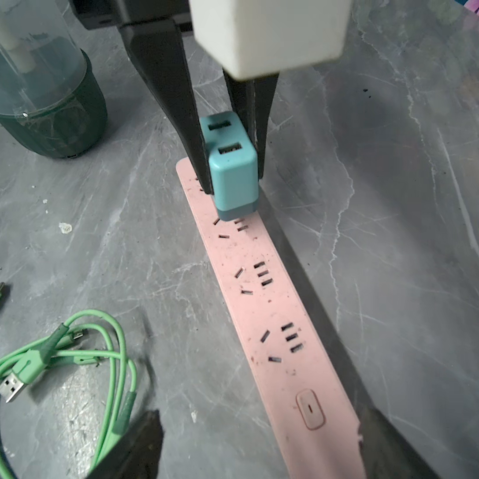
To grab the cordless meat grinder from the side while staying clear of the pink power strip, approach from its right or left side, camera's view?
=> Left
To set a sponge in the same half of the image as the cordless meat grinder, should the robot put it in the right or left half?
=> Left
